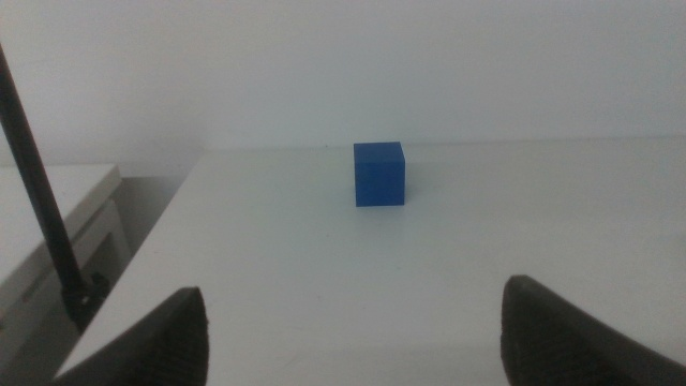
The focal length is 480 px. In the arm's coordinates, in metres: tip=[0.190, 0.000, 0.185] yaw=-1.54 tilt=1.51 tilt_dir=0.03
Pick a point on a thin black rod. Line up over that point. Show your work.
Thin black rod: pixel (13, 117)
Spot straight below the gripper: below the picture
Error right in the picture ≈ -0.287 m
Error up in the picture ≈ 0.315 m
Picture right, in the arm's axes = (cos(yaw), sin(yaw)) = (cos(-1.54), sin(-1.54)) = (0.031, -1.000)
Picture up, in the arm's axes = (-sin(yaw), cos(yaw)) = (1.000, 0.031)
Move = error right * picture right + error up * picture up = -0.287 * (0.031, -1.000) + 0.315 * (1.000, 0.031) = (0.306, 0.297) m
Goal = tip + move = (0.190, 0.000) + (0.306, 0.297) = (0.496, 0.297) m
Length of the move = sqrt(0.306^2 + 0.297^2) = 0.426 m
Lined up already (within 0.02 m)? 0.426 >= 0.02, so no
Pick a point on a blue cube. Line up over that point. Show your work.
Blue cube: pixel (379, 159)
Spot straight below the gripper: below the picture
Error right in the picture ≈ 0.031 m
Error up in the picture ≈ 0.358 m
Picture right, in the arm's axes = (cos(yaw), sin(yaw)) = (cos(-1.54), sin(-1.54)) = (0.031, -1.000)
Picture up, in the arm's axes = (-sin(yaw), cos(yaw)) = (1.000, 0.031)
Move = error right * picture right + error up * picture up = 0.031 * (0.031, -1.000) + 0.358 * (1.000, 0.031) = (0.359, -0.020) m
Goal = tip + move = (0.190, 0.000) + (0.359, -0.020) = (0.549, -0.020) m
Length of the move = sqrt(0.359^2 + (-0.020)^2) = 0.360 m
Lined up already (within 0.02 m)? 0.360 >= 0.02, so no
